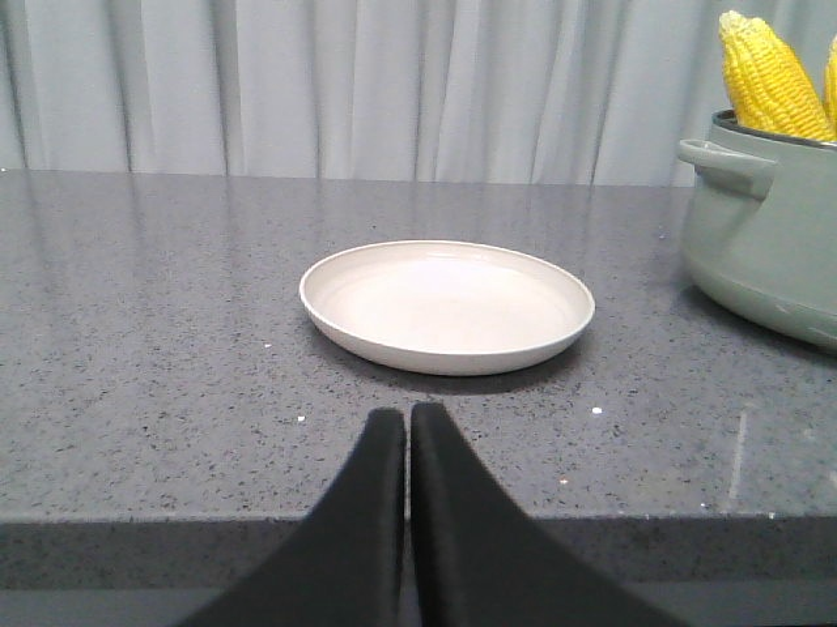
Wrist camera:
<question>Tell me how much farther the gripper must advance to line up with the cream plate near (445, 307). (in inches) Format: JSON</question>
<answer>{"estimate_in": 12.8}</answer>
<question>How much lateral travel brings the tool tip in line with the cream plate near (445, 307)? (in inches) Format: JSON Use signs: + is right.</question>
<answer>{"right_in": 1.4}</answer>
